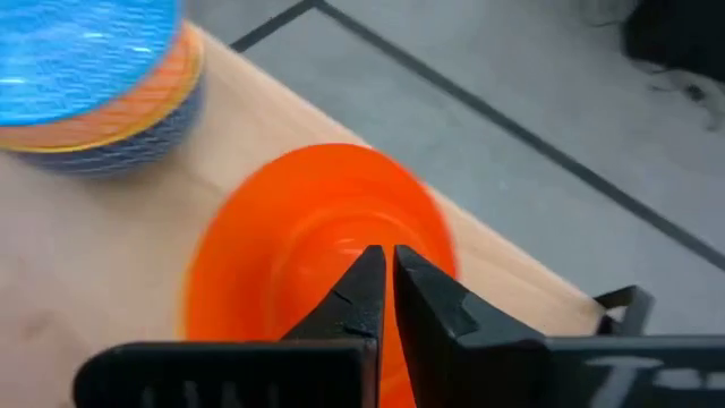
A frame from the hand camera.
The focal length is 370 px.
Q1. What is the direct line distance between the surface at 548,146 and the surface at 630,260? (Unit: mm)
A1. 511

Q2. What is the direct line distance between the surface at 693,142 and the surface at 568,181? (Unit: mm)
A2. 675

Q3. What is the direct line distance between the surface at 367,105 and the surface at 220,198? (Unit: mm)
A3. 1358

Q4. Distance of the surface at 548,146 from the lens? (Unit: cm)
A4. 150.0

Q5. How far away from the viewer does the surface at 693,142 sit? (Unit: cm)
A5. 158.5

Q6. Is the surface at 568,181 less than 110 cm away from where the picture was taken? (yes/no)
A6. No.

